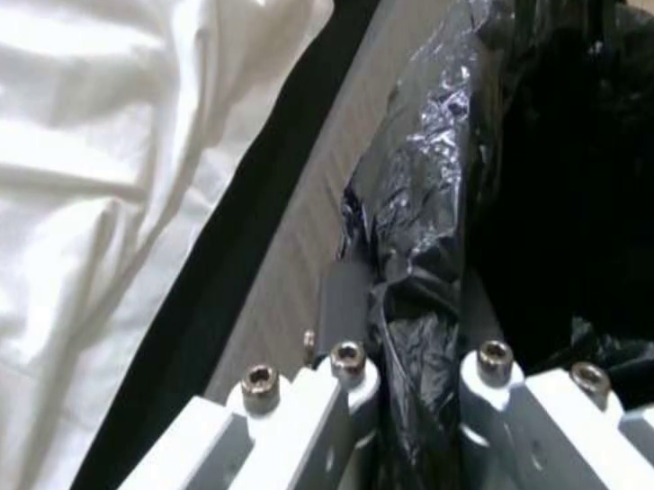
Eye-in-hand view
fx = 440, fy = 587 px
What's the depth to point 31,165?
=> Approx. 254 mm.
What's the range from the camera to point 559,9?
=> Approx. 137 mm.
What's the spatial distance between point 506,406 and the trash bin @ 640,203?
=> Approx. 133 mm.
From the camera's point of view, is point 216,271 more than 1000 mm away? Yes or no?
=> No.
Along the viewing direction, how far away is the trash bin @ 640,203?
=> Approx. 173 mm.
